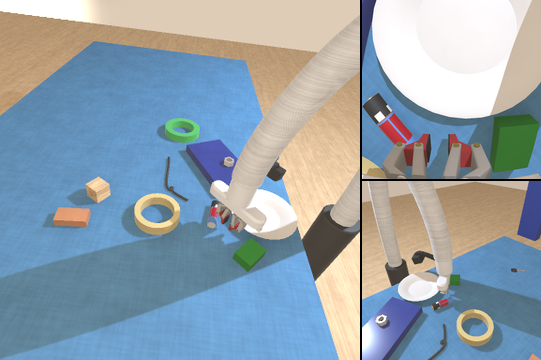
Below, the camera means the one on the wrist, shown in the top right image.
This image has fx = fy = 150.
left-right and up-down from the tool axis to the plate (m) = 0.022 to the right; 0.076 up
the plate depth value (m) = 0.123
